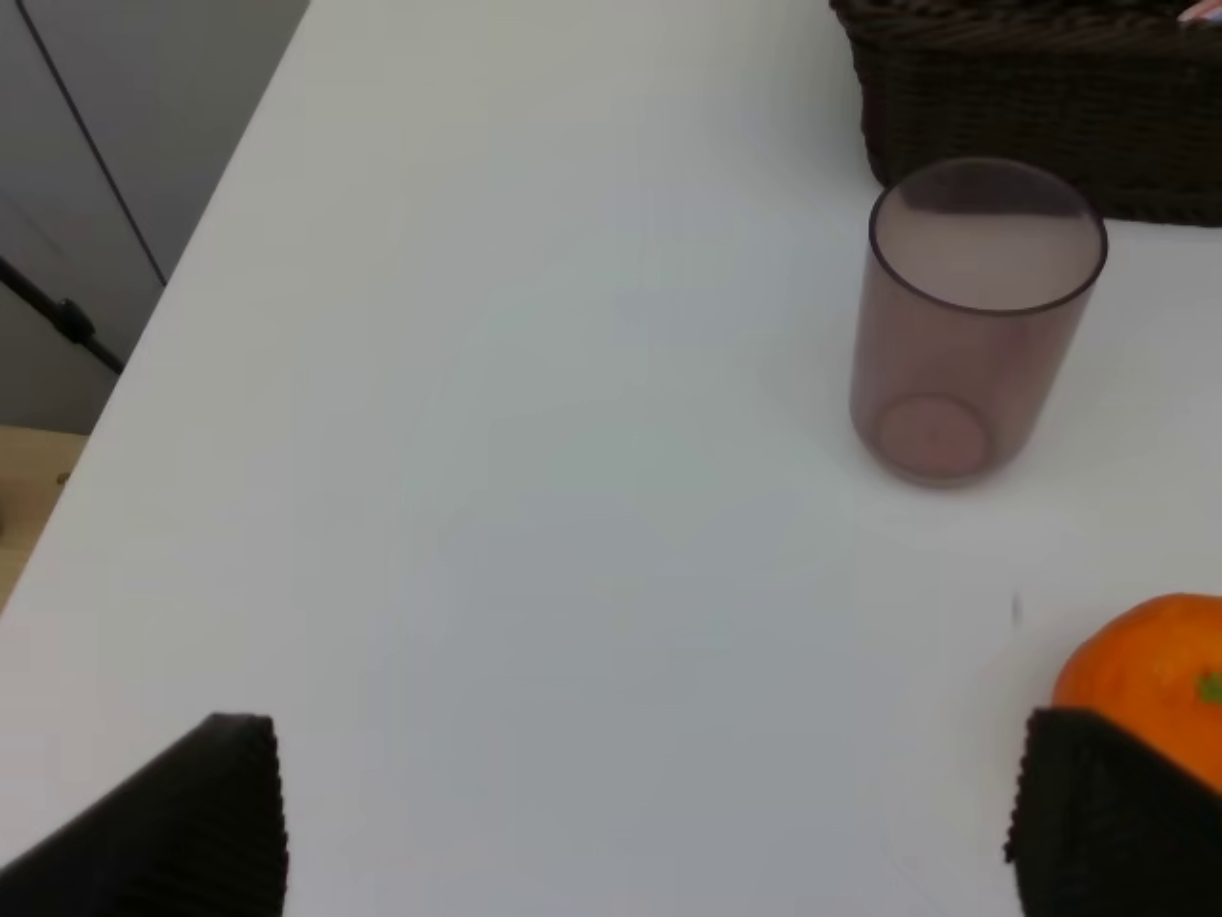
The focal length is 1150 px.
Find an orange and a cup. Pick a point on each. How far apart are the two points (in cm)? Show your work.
Orange: pixel (1148, 658), depth: about 32.2 cm
Cup: pixel (974, 314), depth: about 33.7 cm
Difference across the image: about 10.6 cm
Depth difference = 33.7 - 32.2 = 1.5 cm
Total distance = sqrt(difference across the image^2 + depth difference^2) = sqrt(10.6^2 + 1.5^2) = 10.7 cm
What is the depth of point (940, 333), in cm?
34.8
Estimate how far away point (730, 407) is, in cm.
43.8
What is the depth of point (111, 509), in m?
0.419
